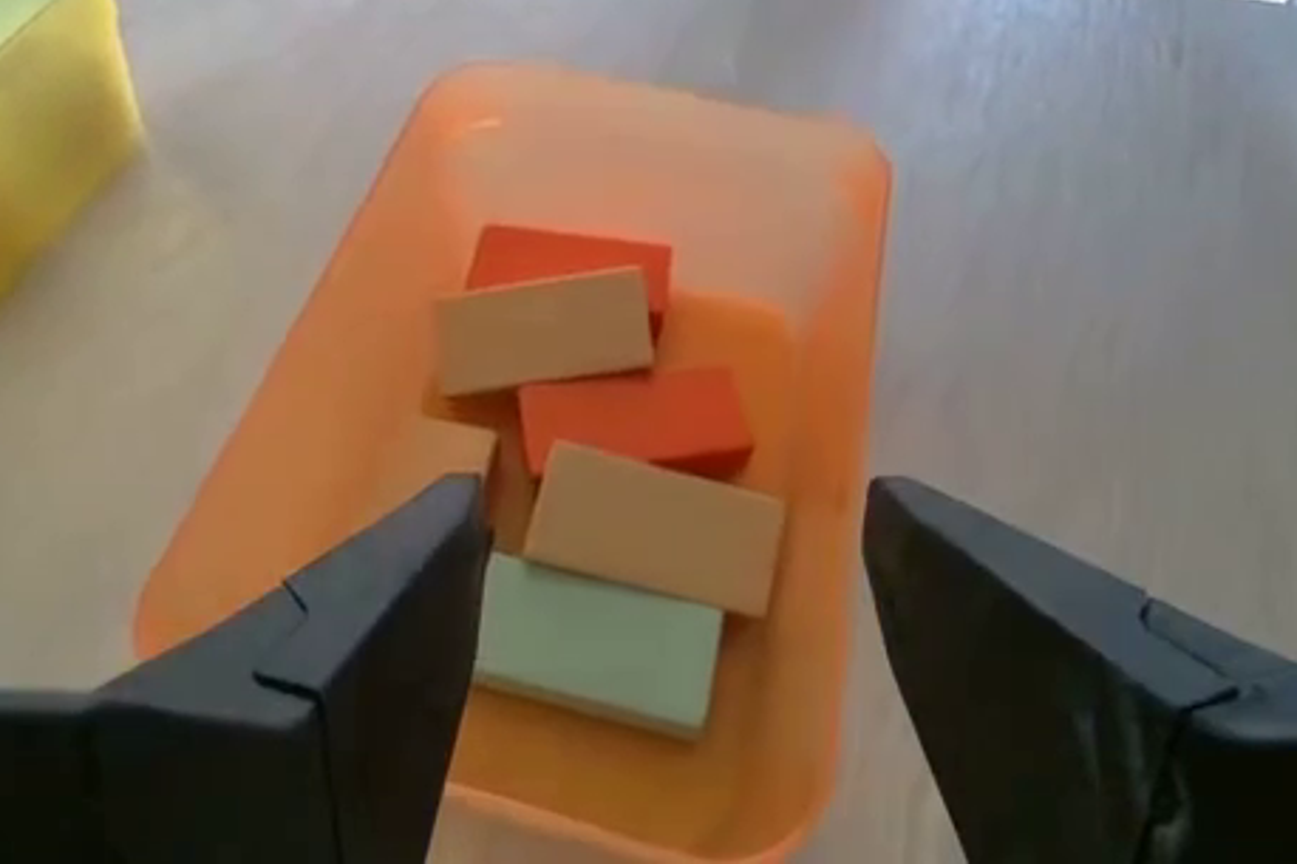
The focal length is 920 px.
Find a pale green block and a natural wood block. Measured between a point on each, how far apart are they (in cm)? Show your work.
Pale green block: at (593, 647), depth ≈ 21.2 cm
Natural wood block: at (655, 528), depth ≈ 22.6 cm
Offset in the image plane ≈ 3.0 cm
Depth offset = 22.6 - 21.2 = 1.4 cm
Straight-line distance = √(offset in the image plane² + depth offset²) = √(3.0² + 1.4²) = 3.3 cm
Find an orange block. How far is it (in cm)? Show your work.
Position in the image: (661, 415)
Edge pixels: (522, 420), (746, 420)
Size in the image = 746 - 522 = 224 px
Physical size ≈ 6.0 cm
Depth = focal length × physical size / size in the image = 920 × 6.0 / 224 = 24.6 cm
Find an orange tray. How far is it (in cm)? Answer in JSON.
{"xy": [542, 145], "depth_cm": 26.8}
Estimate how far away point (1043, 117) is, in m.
0.348
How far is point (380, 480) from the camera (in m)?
0.237
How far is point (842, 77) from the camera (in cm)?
36.1
